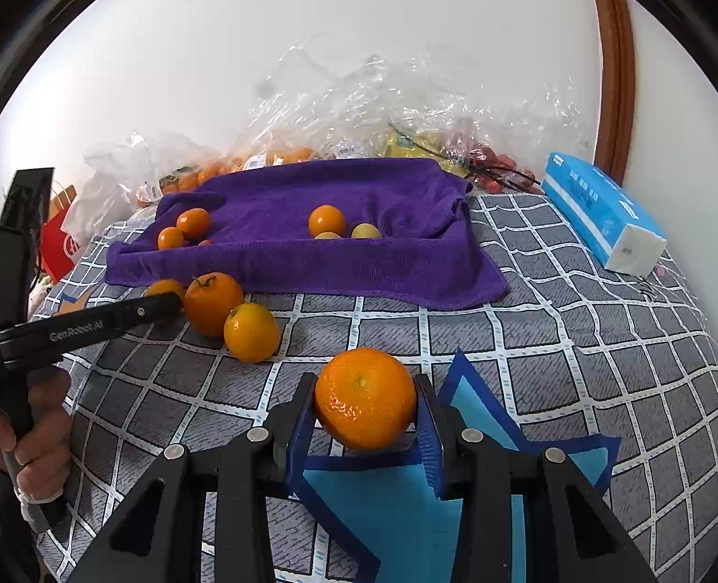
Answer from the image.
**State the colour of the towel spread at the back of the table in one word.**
Purple

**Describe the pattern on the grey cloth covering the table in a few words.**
White grid lines

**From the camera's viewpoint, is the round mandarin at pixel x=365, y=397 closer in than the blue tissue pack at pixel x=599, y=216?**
Yep.

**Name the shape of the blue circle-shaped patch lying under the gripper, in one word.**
Star

